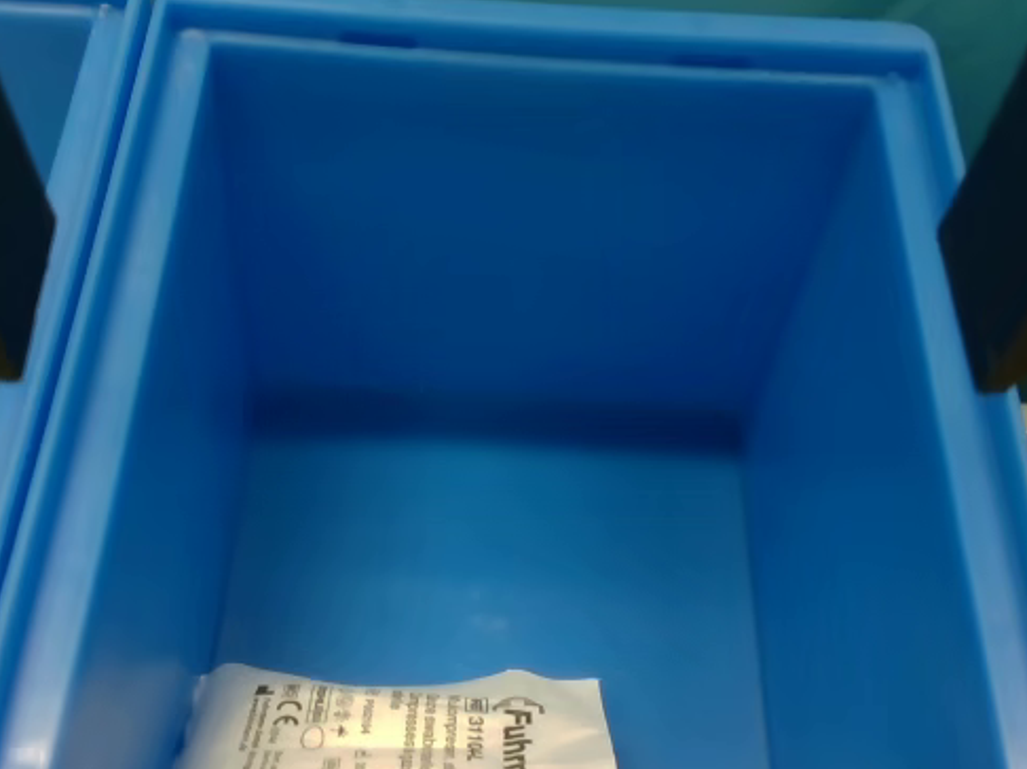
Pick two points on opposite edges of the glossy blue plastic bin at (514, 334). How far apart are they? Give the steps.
Real span ≈ 15.8 cm
Edge pixels: (47, 430), (1021, 430)
Span in pixels = 1021 - 47 = 974 px
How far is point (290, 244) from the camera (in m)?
0.30
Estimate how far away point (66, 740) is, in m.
0.19
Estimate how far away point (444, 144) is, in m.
0.28
